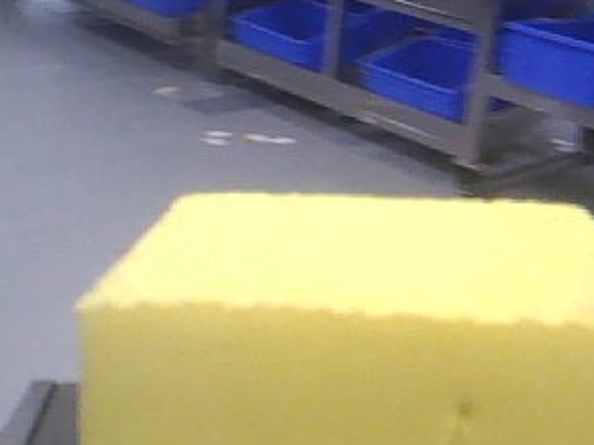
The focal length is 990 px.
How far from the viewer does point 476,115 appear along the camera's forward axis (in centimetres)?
289.5

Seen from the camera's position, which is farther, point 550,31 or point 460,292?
point 550,31

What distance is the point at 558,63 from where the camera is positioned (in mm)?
2624

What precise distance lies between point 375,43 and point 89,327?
3443 millimetres

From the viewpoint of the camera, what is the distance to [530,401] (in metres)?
0.08

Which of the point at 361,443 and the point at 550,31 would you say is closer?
the point at 361,443

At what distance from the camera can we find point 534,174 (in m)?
3.09

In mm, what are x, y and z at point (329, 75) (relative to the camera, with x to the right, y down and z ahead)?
(110, -499, 3368)

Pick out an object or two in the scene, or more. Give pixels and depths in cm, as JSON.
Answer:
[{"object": "yellow foam block", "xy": [387, 429], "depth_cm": 8.3}]

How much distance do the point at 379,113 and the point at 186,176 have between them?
684 millimetres

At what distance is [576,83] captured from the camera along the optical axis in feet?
8.51

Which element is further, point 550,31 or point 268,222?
point 550,31

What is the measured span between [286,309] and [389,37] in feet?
11.48

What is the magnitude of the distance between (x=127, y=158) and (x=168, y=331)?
9.857 ft

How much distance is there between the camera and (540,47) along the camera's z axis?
2660mm

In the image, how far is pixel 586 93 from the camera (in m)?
2.59

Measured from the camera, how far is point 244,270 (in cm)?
8.8

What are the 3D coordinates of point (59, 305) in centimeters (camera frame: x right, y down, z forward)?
(-51.0, 17.7, 223.1)
